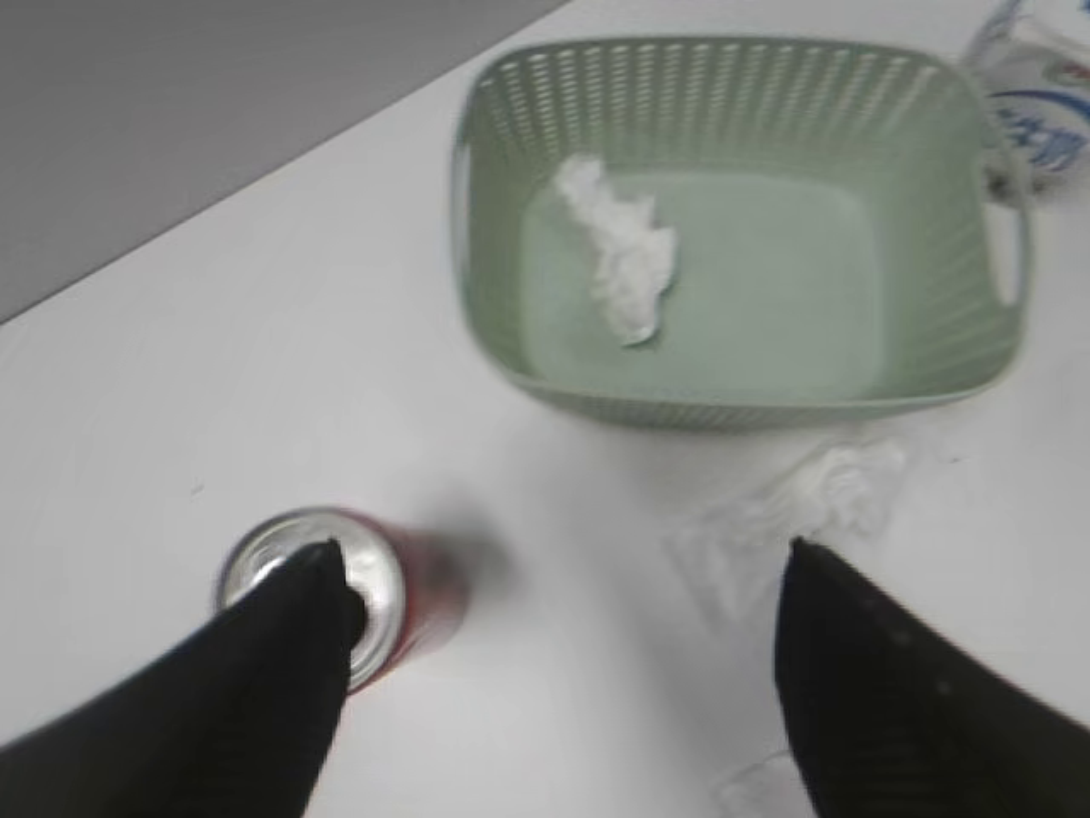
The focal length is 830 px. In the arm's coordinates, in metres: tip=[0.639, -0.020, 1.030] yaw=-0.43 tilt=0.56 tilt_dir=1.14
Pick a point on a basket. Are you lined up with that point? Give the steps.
Basket: pixel (750, 384)
Where the gripper would land: (551, 573)
Error right in the picture ≈ 0.094 m
Error up in the picture ≈ 0.089 m
Picture right, in the arm's axes = (cos(yaw), sin(yaw)) = (cos(-0.43), sin(-0.43)) = (0.909, -0.417)
Picture up, in the arm's axes = (-sin(yaw), cos(yaw)) = (0.417, 0.909)
Move = error right · picture right + error up · picture up = 0.094 · (0.909, -0.417) + 0.089 · (0.417, 0.909) = (0.123, 0.042) m
New position = tip + move = (0.639, -0.020) + (0.123, 0.042) = (0.762, 0.022) m
Length of the move = √(0.123² + 0.042²) = 0.130 m
Lined up (within 0.02 m)? 0.130 ≥ 0.02, so no
